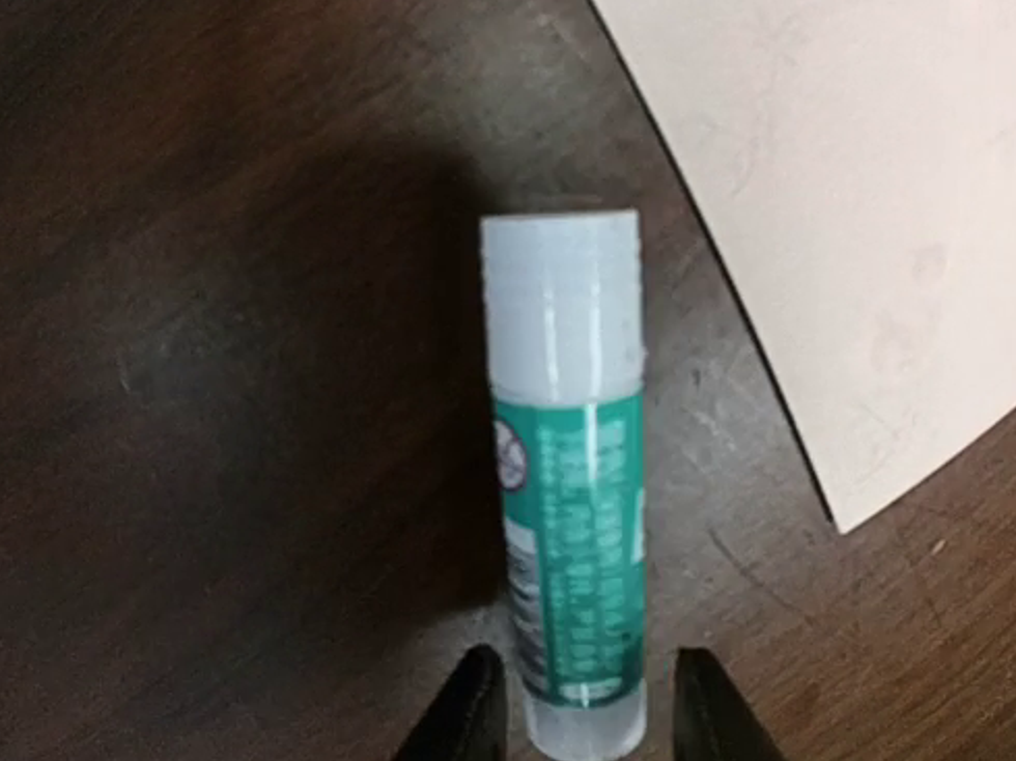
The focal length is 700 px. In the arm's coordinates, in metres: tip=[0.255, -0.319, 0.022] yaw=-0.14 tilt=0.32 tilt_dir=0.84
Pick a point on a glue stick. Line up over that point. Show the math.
Glue stick: pixel (560, 274)
Where the gripper would land: (589, 679)
Offset right in the image ~ -0.005 m
Offset up in the image ~ 0.060 m
Image right, in the arm's axes = (cos(yaw), sin(yaw)) = (cos(-0.14), sin(-0.14)) = (0.990, -0.140)
Image up, in the arm's axes = (-sin(yaw), cos(yaw)) = (0.140, 0.990)
Move = offset right * image right + offset up * image up = -0.005 * (0.990, -0.140) + 0.060 * (0.140, 0.990) = (0.003, 0.060) m
New position = tip + move = (0.255, -0.319) + (0.003, 0.060) = (0.258, -0.259) m
Distance to move = sqrt(0.003**2 + 0.060**2) = 0.060 m
Lined up already (within 0.02 m)? 0.060 >= 0.02, so no
